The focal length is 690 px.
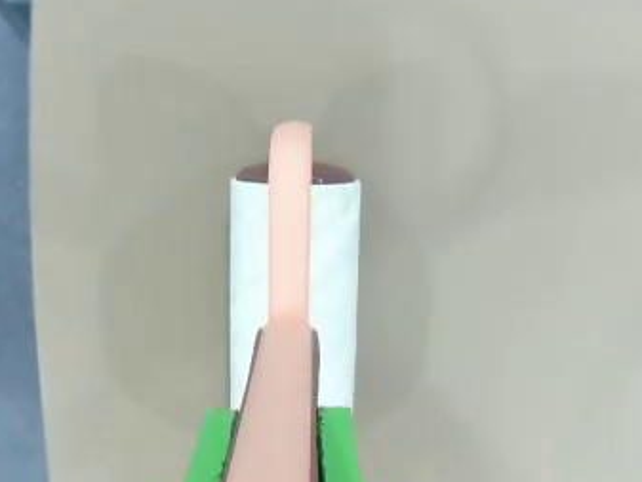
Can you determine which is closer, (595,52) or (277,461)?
(277,461)

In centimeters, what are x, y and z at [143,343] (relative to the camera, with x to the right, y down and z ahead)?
(-6.9, 4.0, 26.2)

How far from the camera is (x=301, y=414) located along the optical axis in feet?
0.444

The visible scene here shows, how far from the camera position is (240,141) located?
0.255 meters

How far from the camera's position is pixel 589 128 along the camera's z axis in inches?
10.87

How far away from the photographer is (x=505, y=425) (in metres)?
0.292

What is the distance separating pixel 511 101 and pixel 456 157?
0.033m

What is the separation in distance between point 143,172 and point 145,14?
6.0cm

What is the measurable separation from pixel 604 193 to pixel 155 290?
192 mm

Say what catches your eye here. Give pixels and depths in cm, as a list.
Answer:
- lint roller [296, 275]: 17.7 cm

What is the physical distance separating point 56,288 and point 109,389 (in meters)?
0.046

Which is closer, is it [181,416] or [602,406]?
[181,416]

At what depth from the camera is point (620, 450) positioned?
0.306 meters

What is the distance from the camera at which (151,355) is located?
0.263 m

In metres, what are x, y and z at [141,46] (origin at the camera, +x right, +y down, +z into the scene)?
(-0.065, -0.073, 0.244)

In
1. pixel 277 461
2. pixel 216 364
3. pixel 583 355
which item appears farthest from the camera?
pixel 583 355

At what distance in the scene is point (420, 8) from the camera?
257mm

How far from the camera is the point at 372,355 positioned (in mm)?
277
